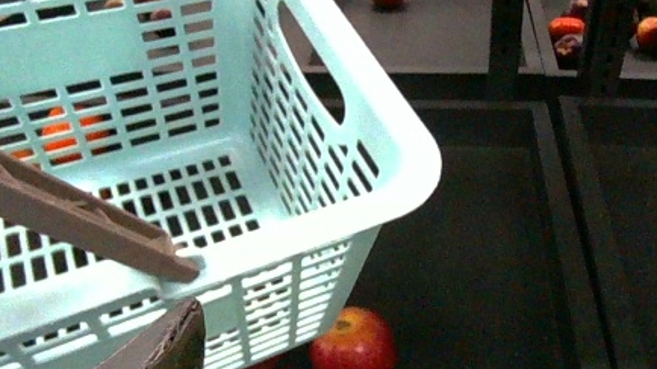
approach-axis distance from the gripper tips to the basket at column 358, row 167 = 226 mm
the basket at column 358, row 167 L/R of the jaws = Left
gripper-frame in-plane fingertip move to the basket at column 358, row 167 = 34 mm left, 91 mm down
